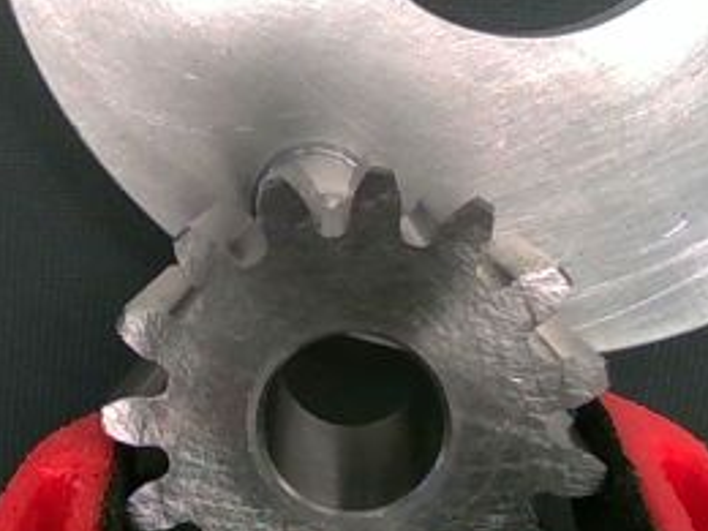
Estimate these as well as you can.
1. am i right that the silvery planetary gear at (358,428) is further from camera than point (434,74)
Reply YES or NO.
NO
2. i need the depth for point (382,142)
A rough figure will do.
13 centimeters
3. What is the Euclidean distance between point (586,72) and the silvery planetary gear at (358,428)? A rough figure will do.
6 centimeters
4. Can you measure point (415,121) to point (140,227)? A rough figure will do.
4 centimeters
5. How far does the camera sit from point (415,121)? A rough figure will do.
13 centimeters
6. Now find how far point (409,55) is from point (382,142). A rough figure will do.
1 centimeter
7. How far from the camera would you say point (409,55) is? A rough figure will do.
13 centimeters
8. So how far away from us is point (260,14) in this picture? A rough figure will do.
13 centimeters
